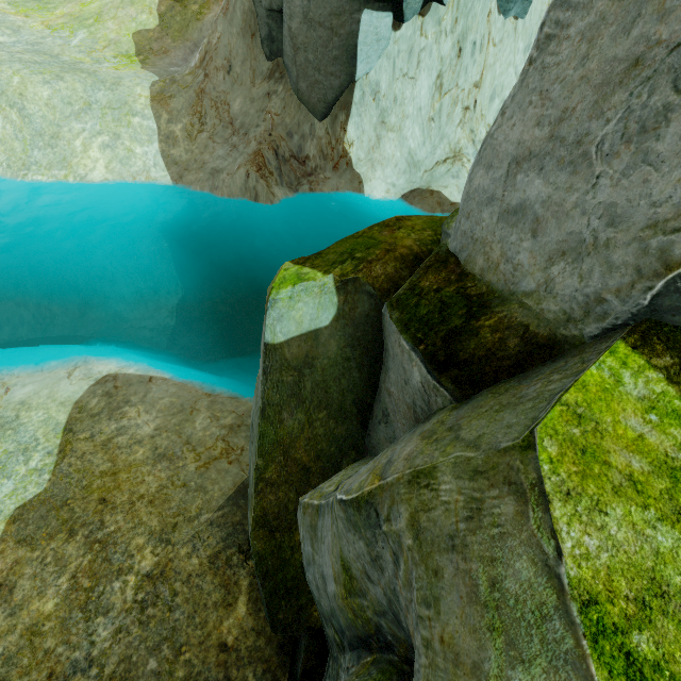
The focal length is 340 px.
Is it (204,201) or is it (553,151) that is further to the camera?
(204,201)

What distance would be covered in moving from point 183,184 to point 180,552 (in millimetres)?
18039

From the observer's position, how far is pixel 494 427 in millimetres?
2473

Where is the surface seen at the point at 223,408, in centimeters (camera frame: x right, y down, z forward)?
(-337, 195, 985)

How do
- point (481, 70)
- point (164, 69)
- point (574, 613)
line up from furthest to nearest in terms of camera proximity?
point (164, 69), point (481, 70), point (574, 613)

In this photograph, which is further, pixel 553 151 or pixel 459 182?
pixel 459 182

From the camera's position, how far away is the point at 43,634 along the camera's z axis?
6.41 metres

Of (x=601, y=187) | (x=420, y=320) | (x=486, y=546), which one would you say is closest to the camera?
(x=486, y=546)

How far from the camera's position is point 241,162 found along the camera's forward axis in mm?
17781

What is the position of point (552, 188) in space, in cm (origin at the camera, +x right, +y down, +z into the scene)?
(208, -148, 333)

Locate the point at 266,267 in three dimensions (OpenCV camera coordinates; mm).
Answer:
(-4208, -4147, 19375)

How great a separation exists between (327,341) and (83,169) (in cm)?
2062

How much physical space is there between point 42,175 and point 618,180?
24.9 metres

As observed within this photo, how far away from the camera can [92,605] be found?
265 inches

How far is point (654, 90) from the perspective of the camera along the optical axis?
2.47 meters

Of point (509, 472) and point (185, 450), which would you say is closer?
point (509, 472)

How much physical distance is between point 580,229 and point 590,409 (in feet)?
5.77

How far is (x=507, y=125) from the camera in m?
4.04

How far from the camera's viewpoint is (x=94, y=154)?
730 inches

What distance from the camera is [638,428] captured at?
6.72 ft

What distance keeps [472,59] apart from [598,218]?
1986 cm

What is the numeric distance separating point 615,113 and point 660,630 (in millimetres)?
3443

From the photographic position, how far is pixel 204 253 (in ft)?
63.2
